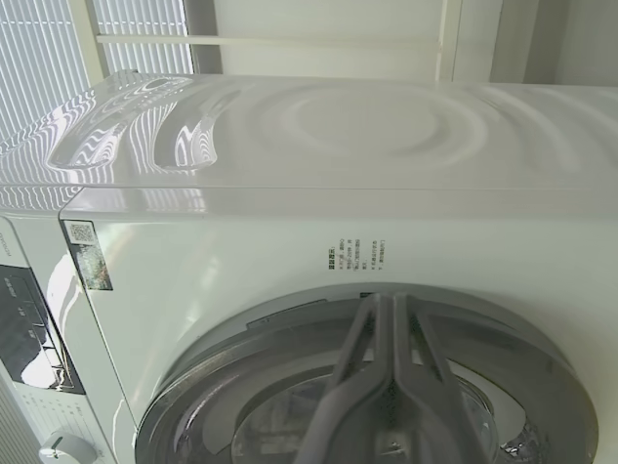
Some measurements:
closest to lens, pixel <73, 386> or pixel <291, 28>	Pixel <73, 386>
closest to lens, pixel <175, 355> or pixel <226, 69>	Pixel <175, 355>
closest to lens, pixel <192, 125> or pixel <107, 324>	Pixel <107, 324>
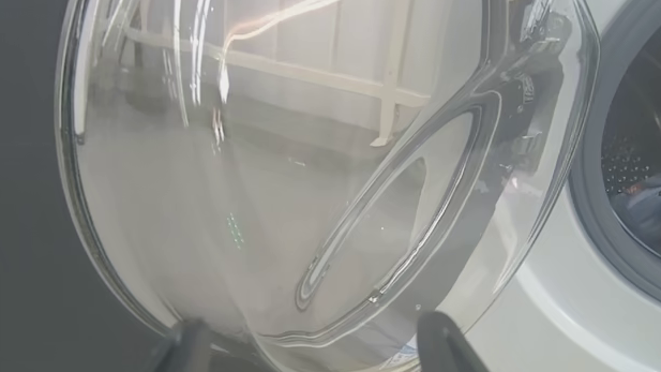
closest to lens, pixel <613, 177> or pixel <521, 317>	Pixel <613, 177>
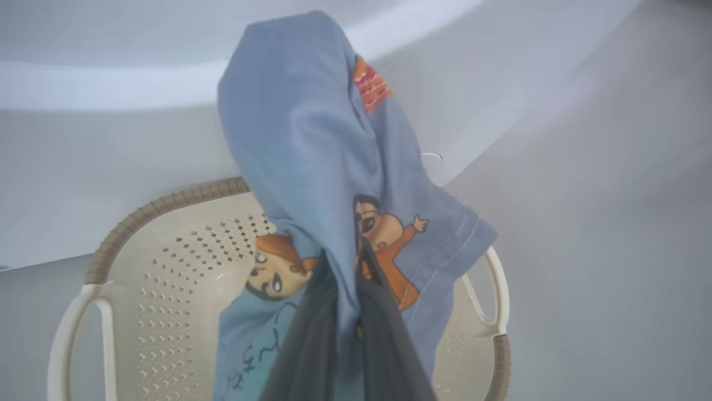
closest to lens, pixel <171, 209> or pixel <588, 282>	Pixel <171, 209>
